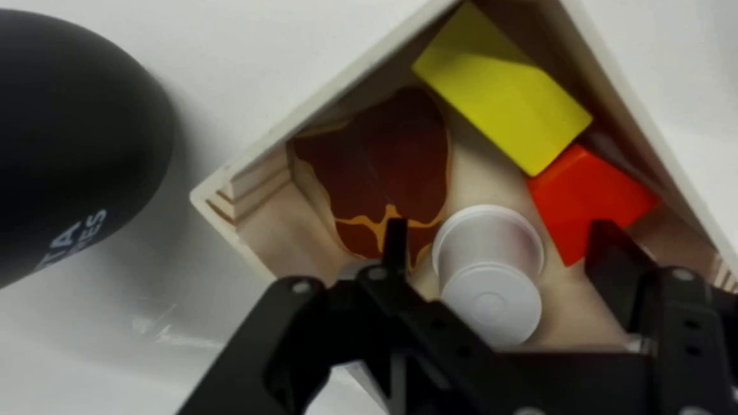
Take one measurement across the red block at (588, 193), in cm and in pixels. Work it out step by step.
Real span ≈ 3.0 cm
Edges: (544, 224), (621, 171)
Apparent span = √((621 - 544)² + (224 - 171)²) = 93 px
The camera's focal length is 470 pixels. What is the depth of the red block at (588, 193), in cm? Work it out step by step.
Depth = focal length × real span / apparent span = 470 × 3.0 / 93 = 15.2 cm
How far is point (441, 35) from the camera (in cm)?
14.0
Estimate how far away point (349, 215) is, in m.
0.193
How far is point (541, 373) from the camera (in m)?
0.089
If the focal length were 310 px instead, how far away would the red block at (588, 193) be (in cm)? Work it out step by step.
Depth = focal length × real span / apparent span = 310 × 3.0 / 93 = 10.0 cm
